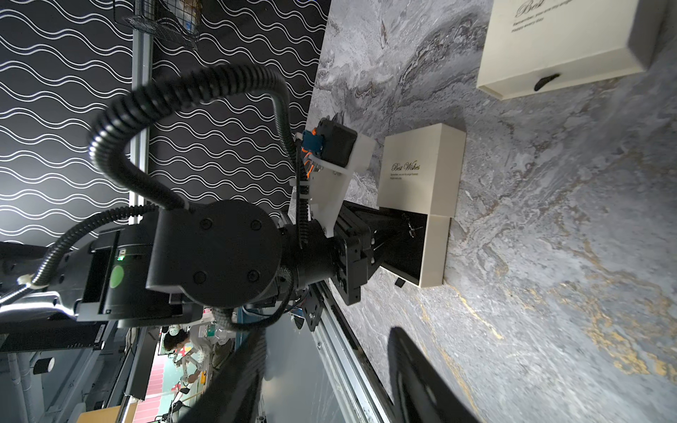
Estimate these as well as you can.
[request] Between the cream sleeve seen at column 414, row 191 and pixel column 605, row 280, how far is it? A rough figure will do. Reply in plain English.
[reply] The Euclidean distance from pixel column 605, row 280 to the cream sleeve seen at column 414, row 191 measures 14 centimeters.
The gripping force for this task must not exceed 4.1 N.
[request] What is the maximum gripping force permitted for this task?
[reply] 4.1 N
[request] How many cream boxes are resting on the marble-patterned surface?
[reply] There are two cream boxes.
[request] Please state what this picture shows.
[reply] The picture shows a black robotic arm with its gripper at a partly open cream box on a grey marble-patterned surface.
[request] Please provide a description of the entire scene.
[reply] A black robotic arm with a ribbed cable conduit reaches over a grey marble-patterned surface towards a partly open cream box with a dark interior. Another cream box lies closed near the upper right, and dark gripper fingers appear at the bottom edge. A dark panel with white wavy lines and a cluttered area are visible on the left.
